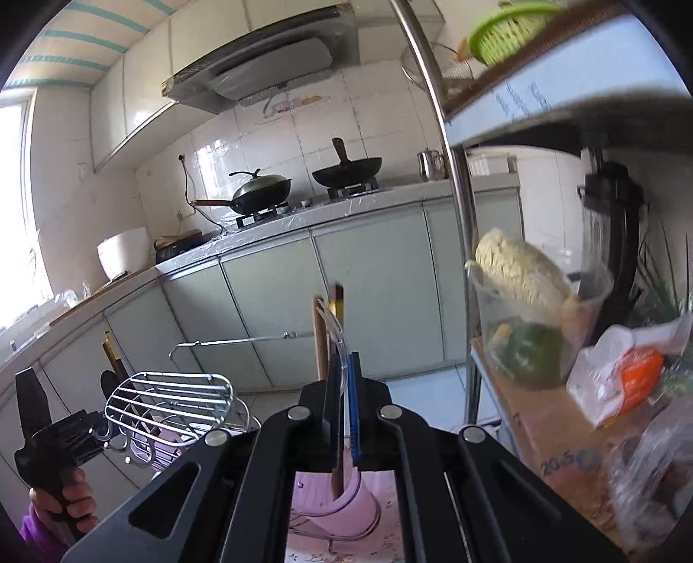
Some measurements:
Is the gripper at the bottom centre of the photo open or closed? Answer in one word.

Closed

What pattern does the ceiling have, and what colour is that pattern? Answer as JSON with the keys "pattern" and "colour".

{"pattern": "stripes", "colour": "teal"}

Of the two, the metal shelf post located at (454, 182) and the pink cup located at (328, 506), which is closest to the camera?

the pink cup

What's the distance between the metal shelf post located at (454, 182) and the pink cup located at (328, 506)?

445 mm

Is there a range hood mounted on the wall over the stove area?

Yes, a range hood is mounted above the stove area.

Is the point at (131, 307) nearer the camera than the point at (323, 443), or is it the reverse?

the point at (323, 443)

